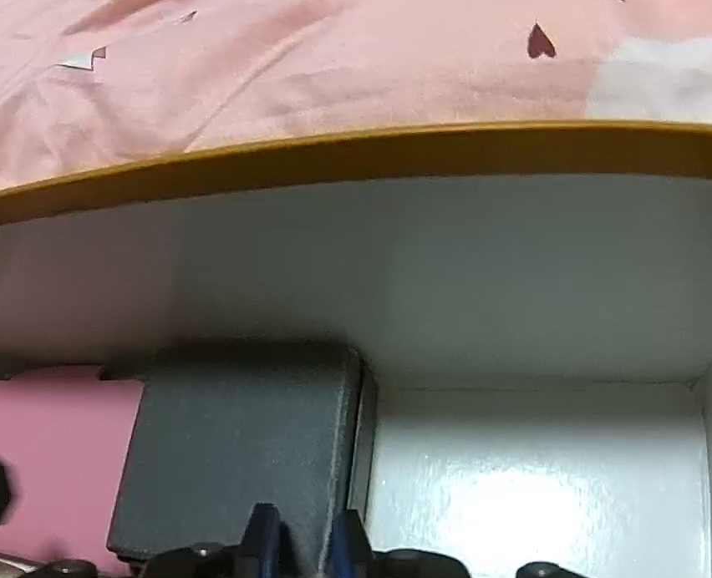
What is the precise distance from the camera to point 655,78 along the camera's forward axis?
7.72 inches

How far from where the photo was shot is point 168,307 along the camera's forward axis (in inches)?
6.92

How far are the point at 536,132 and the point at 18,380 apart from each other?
209mm

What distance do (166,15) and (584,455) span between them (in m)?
0.382

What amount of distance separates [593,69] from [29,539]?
10.25 inches

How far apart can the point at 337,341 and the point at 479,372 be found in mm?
46

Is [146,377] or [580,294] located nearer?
[580,294]

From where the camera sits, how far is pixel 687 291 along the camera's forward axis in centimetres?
14.0

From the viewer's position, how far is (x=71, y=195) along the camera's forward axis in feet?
0.448

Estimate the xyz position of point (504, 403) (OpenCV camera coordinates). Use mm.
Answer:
(49, 36, 198)

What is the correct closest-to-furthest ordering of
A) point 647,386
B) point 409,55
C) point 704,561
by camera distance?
point 704,561 → point 647,386 → point 409,55

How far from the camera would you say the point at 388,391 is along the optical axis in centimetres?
20.8

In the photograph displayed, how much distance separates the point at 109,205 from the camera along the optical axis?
13.8 cm

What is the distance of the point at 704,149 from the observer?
0.105 metres

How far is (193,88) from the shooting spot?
0.277 metres

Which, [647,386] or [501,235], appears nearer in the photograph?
[501,235]

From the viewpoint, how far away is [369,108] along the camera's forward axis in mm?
223

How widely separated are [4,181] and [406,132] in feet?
0.842

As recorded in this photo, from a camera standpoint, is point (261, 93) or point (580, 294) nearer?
point (580, 294)

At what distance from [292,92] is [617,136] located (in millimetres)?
158

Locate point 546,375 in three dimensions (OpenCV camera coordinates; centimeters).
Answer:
(6.0, 2.6, 18.8)

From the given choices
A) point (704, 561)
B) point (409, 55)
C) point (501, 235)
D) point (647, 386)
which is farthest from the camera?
point (409, 55)

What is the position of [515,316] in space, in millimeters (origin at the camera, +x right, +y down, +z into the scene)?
(42, 6, 161)
